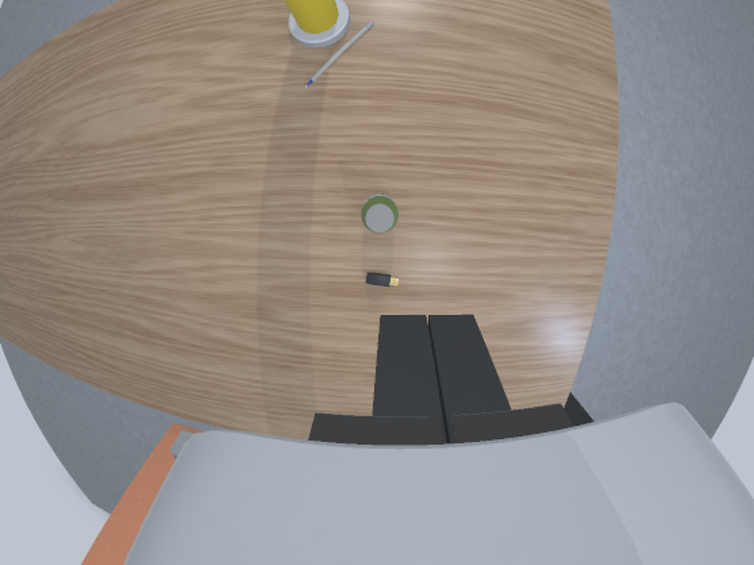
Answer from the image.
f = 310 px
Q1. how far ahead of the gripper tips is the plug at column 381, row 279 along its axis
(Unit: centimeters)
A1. approx. 33.6 centimeters

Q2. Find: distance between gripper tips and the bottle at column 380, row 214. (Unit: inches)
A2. approx. 9.6 inches

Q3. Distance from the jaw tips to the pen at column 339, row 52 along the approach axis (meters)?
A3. approx. 0.371 meters

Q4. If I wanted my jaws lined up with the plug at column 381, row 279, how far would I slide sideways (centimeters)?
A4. 3.0 centimeters left

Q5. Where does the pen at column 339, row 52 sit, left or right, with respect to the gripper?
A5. left

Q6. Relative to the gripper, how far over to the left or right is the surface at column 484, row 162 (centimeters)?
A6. 12.0 centimeters right

